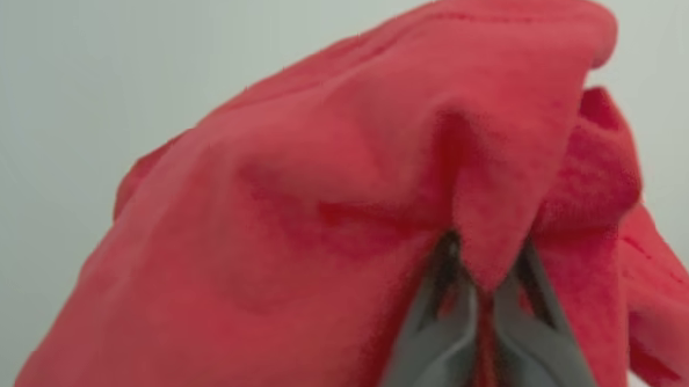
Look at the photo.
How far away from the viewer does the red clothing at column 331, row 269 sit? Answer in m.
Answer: Roughly 0.100 m.
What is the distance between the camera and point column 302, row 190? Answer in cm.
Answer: It's about 10.2 cm away.
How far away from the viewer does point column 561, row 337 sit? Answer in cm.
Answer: Approximately 7.3 cm.
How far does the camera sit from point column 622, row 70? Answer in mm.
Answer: That's 642 mm.
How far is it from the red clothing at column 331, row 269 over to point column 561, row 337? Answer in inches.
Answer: roughly 1.7 in
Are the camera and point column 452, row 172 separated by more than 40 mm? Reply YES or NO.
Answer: YES
